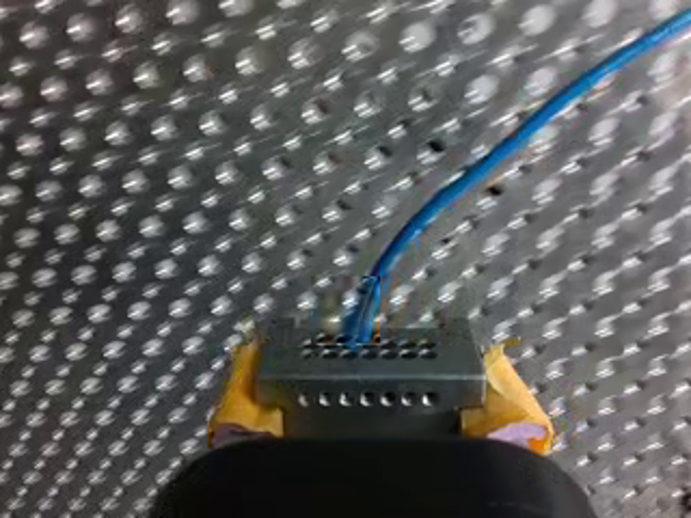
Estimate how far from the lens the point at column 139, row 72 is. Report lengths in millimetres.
246 millimetres
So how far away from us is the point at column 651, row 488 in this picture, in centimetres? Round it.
29 centimetres
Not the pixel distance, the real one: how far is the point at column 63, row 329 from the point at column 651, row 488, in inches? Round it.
11 inches
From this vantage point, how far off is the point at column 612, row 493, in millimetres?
296 millimetres
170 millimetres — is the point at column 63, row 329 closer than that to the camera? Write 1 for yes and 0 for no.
0
